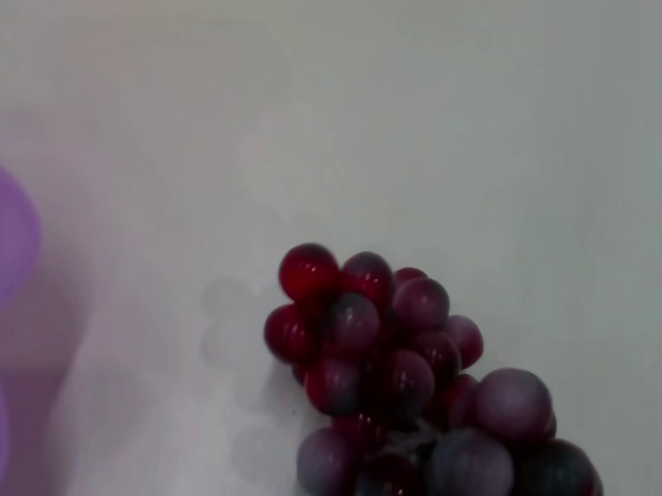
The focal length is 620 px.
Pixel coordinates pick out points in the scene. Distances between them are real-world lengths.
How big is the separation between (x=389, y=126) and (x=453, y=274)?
8.0 cm

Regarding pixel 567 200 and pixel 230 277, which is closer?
pixel 230 277

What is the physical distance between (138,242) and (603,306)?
0.192 m

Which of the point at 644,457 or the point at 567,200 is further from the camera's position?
the point at 567,200

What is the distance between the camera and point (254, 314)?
24.1cm

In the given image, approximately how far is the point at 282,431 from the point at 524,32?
240mm

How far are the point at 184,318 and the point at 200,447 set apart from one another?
48 mm

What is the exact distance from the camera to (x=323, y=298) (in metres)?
0.189

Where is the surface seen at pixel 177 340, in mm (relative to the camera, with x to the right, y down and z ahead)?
(-60, 34, 233)

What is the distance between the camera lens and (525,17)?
33.6 centimetres

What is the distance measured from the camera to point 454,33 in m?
0.325

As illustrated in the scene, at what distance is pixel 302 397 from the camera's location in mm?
228

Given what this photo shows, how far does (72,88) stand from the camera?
0.281 metres

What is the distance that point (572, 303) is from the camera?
0.261 m

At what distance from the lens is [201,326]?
0.777 feet

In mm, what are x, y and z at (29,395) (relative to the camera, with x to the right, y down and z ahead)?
(-106, 50, 218)

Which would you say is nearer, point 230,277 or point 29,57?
point 230,277

